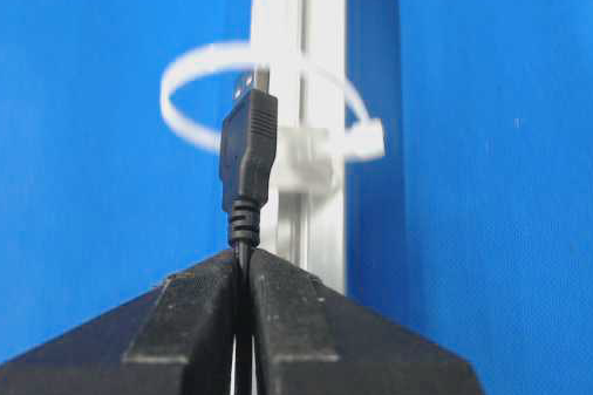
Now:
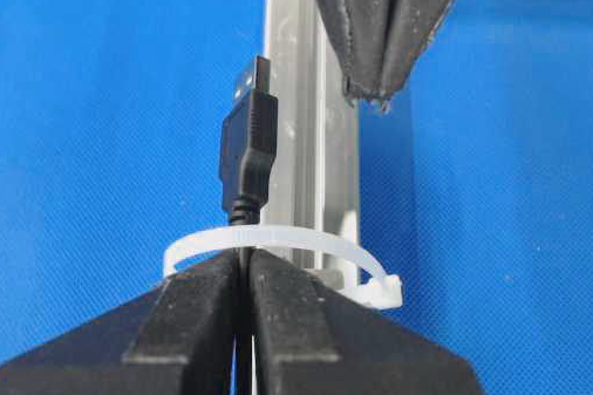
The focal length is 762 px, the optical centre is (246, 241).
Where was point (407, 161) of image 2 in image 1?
[394, 45]
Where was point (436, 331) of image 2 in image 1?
[419, 196]
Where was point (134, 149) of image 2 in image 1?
[134, 33]
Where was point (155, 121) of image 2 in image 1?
[155, 7]
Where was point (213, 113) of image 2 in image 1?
[211, 0]
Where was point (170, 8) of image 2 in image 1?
out of view
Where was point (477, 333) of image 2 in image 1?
[457, 198]
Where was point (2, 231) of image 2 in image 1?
[10, 105]
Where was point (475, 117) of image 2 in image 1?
[460, 6]
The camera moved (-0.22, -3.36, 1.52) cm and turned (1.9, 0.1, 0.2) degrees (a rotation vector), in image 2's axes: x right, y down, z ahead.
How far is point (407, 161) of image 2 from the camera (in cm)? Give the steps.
Same point in image 1: (394, 45)
Lens distortion: small
Without the rotation = (394, 45) rotated by (-1.9, -0.1, -0.2) degrees = (391, 71)
Parallax in y = 71 - 161 = -90 px
Pixels from centre = 71 - 241 = -170 px
Depth = (focal length * move down - pixels from centre * move ahead) / parallax = (762 * (-3.36) - (-170) * 1.52) / (-90) = (-2560.32 - (-258.4)) / (-90) = -2301.92 / (-90) = 25.6 cm
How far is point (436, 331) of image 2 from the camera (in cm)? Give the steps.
Same point in image 1: (419, 196)
Lens distortion: small
Without the rotation = (419, 196) rotated by (-1.9, -0.1, -0.2) degrees = (417, 221)
Parallax in y = 221 - 331 = -110 px
Pixels from centre = 221 - 241 = -20 px
Depth = (focal length * move down - pixels from centre * move ahead) / parallax = (762 * (-3.36) - (-20) * 1.52) / (-110) = (-2560.32 - (-30.4)) / (-110) = -2529.92 / (-110) = 23.0 cm
